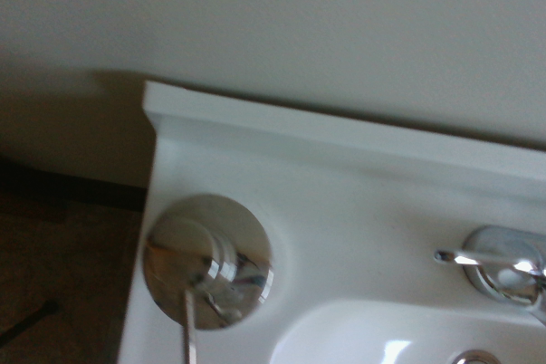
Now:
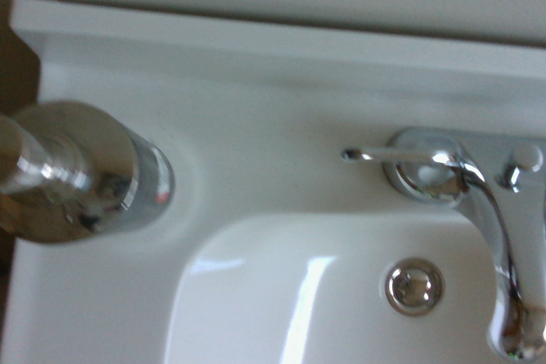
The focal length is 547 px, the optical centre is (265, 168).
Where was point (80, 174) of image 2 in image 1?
[231, 265]
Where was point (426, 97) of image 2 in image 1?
[507, 201]
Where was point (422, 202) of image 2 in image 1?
[498, 301]
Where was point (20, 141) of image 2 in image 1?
[210, 245]
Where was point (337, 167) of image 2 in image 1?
[418, 258]
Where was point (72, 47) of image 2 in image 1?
[193, 131]
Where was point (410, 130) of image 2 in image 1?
[490, 231]
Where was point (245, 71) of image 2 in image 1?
[342, 163]
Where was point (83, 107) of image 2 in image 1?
[228, 201]
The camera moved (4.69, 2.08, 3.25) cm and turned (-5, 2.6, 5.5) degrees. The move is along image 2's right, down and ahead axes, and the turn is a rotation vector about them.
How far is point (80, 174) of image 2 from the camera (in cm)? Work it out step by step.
Same point in image 1: (231, 265)
Lens distortion: small
Without the rotation = (231, 265) rotated by (5, -2.6, -5.5) degrees = (214, 221)
Disparity in x = 214 − 80 = 134 px
Pixels from centre = 214 − 265 = -51 px
Depth = (focal length × move right − pixels from centre × move ahead) / disparity = (547 × 4.69 − (-51) × 3.25) / 134 = (2565.43 − (-165.75)) / 134 = 2731.18 / 134 = 20.4 cm
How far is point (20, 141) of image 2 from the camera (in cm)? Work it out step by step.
Same point in image 1: (210, 245)
Lens distortion: small
Without the rotation = (210, 245) rotated by (5, -2.6, -5.5) degrees = (191, 203)
Disparity in x = 191 − 20 = 171 px
Pixels from centre = 191 − 265 = -74 px
Depth = (focal length × move right − pixels from centre × move ahead) / disparity = (547 × 4.69 − (-74) × 3.25) / 171 = (2565.43 − (-240.5)) / 171 = 2805.93 / 171 = 16.4 cm
